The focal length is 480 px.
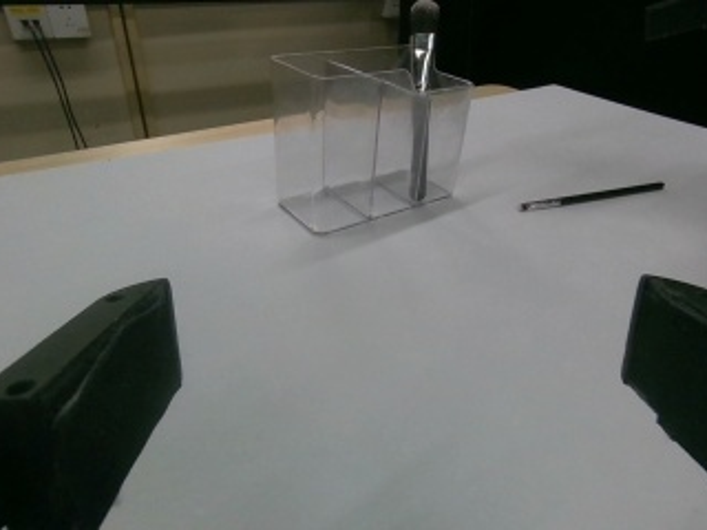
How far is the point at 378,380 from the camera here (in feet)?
0.709

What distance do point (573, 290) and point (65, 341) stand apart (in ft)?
0.895

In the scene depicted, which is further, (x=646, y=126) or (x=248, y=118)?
(x=248, y=118)

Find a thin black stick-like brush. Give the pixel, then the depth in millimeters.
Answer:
(595,197), 380 millimeters

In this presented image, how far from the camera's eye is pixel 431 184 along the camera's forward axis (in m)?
0.351

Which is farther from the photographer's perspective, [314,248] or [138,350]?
[314,248]

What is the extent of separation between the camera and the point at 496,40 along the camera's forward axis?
4.531ft

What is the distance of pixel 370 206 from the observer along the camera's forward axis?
0.325 meters

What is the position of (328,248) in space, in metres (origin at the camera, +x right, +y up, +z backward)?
(-0.016, 0.010, -0.304)

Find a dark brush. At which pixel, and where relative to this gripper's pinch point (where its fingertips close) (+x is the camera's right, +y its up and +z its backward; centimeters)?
(420, 113), offset (3.4, 10.5, -19.5)

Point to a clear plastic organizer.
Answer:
(350, 149)

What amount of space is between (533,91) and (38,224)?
0.598 meters

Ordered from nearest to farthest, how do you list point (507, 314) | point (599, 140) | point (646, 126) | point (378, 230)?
1. point (507, 314)
2. point (378, 230)
3. point (599, 140)
4. point (646, 126)

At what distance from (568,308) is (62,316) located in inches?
10.54

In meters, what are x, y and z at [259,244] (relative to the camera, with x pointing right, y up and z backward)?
(-0.059, 0.013, -0.303)

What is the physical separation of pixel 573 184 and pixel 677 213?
79mm

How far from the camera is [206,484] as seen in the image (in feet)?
0.564

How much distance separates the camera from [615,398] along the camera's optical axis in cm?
21.4

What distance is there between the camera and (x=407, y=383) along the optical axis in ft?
0.709

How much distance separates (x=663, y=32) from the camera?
349 millimetres
